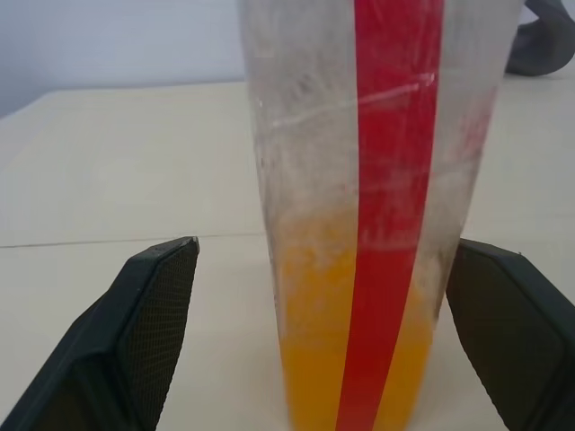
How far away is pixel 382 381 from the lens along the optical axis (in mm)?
92

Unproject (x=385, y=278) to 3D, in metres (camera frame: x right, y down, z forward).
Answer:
(0.020, 0.012, 0.072)

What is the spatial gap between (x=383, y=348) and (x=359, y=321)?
0.043 feet

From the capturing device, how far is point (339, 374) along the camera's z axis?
8.9 centimetres

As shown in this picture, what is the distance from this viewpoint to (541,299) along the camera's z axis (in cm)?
6.3

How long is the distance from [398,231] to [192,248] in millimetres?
53

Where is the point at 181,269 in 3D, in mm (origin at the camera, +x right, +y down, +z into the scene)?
(-25, 12, 84)

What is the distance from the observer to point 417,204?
0.068m

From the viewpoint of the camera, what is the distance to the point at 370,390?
0.304ft

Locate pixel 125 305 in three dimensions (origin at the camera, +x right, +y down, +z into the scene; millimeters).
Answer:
(-29, 16, 63)

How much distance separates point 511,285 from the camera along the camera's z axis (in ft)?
0.223

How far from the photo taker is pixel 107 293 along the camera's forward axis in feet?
0.218

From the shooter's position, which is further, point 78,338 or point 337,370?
point 337,370

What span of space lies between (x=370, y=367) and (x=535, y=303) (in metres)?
0.040

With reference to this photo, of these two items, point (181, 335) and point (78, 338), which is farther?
point (181, 335)

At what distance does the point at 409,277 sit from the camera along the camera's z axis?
0.076m

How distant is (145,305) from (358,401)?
0.208ft

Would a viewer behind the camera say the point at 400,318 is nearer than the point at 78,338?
No

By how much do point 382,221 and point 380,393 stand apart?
0.054 metres

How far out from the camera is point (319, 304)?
78 millimetres
